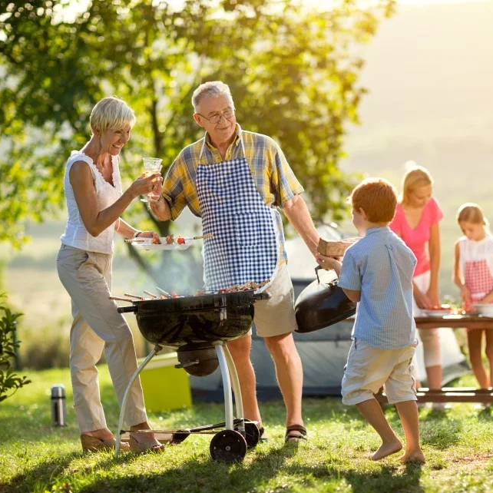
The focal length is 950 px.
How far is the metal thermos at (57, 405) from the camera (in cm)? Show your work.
Opposite edges: (57, 384), (59, 426)
Physical size parallel to the image plane ≈ 34.6 cm
Size in the image = √((59 - 57)² + (426 - 384)²) = 42 px
Distance from the camera = focal length · physical size / size in the image = 950 · 34.6 / 42 = 782.6 cm
